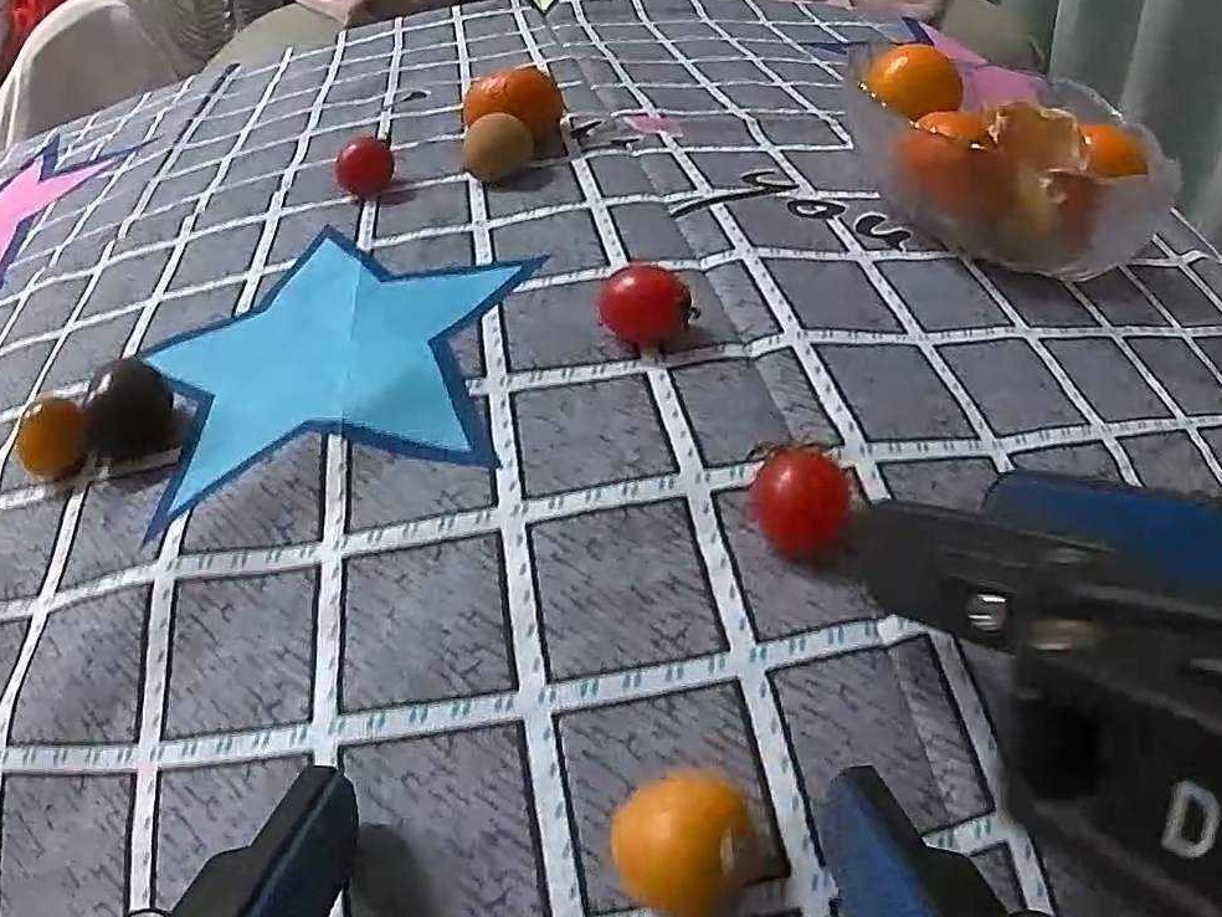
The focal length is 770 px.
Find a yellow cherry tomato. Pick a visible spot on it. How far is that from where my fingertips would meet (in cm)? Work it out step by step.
Where the fingertips would meet: at (587, 774), depth ≈ 13.1 cm
Yellow cherry tomato: at (687, 844), depth ≈ 10.3 cm
Ahead = object depth − fingertip depth = 10.3 − 13.1 = -2.8 cm
Right of the fingertips ≈ 1.4 cm
Down from the fingertips ≈ 0.3 cm
Total distance = √(ahead² + right² + down²) = √((-2.8)² + 1.4² + 0.3²) = 3.1 cm
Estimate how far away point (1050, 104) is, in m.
0.224
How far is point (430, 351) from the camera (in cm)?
19.2
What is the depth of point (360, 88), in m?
0.336
